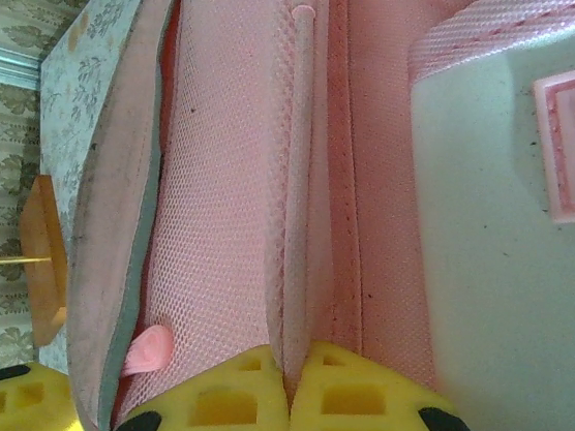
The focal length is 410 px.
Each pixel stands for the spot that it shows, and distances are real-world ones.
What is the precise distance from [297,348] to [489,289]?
0.039 meters

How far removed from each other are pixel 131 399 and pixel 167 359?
0.024 meters

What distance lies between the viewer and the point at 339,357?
0.081 m

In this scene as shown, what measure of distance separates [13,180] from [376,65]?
733 mm

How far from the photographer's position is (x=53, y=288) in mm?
507

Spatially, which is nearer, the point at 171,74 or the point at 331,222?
the point at 331,222

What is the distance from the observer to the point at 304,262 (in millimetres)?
86

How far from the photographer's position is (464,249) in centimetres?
8.1

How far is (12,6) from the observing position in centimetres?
54.4

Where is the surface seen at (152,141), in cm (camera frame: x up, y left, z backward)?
(2.8, 5.0, -15.0)

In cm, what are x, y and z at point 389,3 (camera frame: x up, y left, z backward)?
(5.8, -2.8, -10.9)

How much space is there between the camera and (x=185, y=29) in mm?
147

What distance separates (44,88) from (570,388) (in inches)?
29.07

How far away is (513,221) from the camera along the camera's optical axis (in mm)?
75

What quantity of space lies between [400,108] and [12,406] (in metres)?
0.189

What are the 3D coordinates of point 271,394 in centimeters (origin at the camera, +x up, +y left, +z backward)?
(-3.0, 0.3, -6.8)

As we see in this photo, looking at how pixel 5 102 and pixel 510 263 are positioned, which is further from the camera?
pixel 5 102

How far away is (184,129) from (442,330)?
104mm

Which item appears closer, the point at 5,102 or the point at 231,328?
the point at 231,328

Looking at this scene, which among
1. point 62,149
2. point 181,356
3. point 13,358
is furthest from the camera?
point 13,358

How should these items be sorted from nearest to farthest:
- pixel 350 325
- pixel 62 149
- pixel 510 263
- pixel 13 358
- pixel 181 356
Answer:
pixel 510 263 → pixel 350 325 → pixel 181 356 → pixel 62 149 → pixel 13 358

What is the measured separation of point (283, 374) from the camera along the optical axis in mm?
76

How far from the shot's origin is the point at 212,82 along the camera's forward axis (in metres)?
0.132
